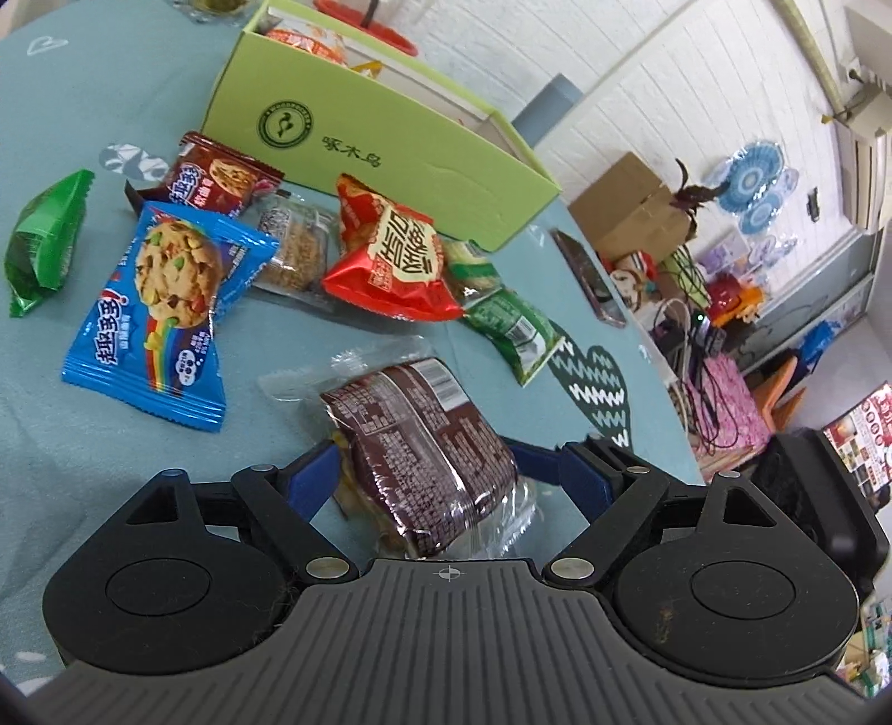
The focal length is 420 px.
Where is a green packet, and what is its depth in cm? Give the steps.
Location: (522, 333)
Edges: (496, 347), (538, 310)
Apparent size = sqrt((538 - 496)^2 + (347 - 310)^2) = 56 px
True size ≈ 4.2 cm
Distance from the camera = focal length * true size / apparent size = 420 * 4.2 / 56 = 31.5 cm
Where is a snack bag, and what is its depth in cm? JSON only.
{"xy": [388, 272], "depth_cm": 21.7}
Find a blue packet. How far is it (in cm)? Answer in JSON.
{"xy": [144, 348], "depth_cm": 12.4}
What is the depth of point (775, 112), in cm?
79.9
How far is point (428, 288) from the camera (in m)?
0.23
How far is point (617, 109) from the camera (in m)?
0.79
